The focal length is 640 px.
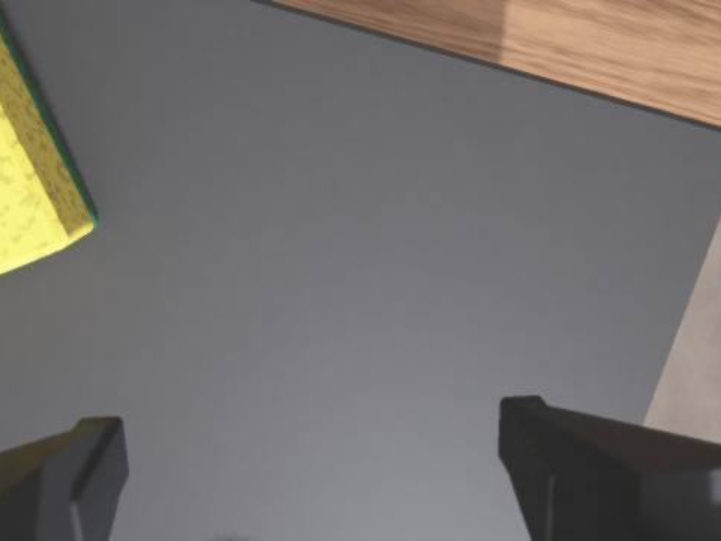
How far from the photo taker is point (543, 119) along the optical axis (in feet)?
0.63

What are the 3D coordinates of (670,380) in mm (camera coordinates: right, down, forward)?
(232, 83, 492)

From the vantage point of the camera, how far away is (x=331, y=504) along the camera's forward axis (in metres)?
0.21

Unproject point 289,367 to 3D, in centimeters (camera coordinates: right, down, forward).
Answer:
(-2.2, 3.0, 20.0)

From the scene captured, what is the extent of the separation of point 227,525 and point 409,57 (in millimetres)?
157

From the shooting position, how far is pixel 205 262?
18.9cm

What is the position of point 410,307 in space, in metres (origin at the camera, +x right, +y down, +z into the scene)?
(0.016, 0.011, 0.200)

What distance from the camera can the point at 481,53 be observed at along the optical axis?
3.308 ft

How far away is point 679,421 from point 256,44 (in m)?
0.43

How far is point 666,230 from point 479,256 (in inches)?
2.35

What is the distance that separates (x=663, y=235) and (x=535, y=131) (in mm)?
54

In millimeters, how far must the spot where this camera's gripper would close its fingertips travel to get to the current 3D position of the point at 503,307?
101

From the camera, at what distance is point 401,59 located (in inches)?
7.20

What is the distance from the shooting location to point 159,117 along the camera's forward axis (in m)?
0.18

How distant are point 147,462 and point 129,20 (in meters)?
0.13

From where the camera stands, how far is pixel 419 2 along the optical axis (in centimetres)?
97.8

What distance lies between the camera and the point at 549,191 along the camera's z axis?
0.648ft

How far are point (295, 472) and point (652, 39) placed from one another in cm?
105.3

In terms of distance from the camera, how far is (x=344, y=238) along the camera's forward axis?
193 millimetres
